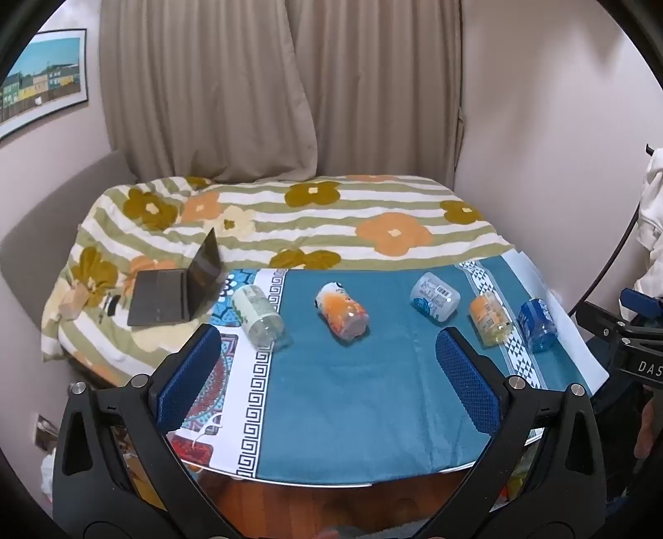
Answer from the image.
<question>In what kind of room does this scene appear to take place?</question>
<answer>A bedroom</answer>
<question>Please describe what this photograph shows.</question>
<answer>A robotic gripper with blue pads is positioned over a blue-covered table holding five small containers, beside a bed with floral striped bedding and a dark laptop on it.</answer>
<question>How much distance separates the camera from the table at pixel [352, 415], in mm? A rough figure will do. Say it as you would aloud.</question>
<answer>Two hundred ninety-nine millimetres.</answer>
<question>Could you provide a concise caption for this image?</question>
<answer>Gripper above containers on a blue-covered table</answer>
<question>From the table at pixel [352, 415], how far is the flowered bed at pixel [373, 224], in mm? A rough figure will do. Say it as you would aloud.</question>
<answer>Eight hundred two millimetres.</answer>
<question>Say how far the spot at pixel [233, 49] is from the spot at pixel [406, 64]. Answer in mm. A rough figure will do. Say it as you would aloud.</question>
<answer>Nine hundred seventy-two millimetres.</answer>
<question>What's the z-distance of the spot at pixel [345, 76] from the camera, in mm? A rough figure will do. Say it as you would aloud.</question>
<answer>One thousand one hundred sixty-seven millimetres.</answer>
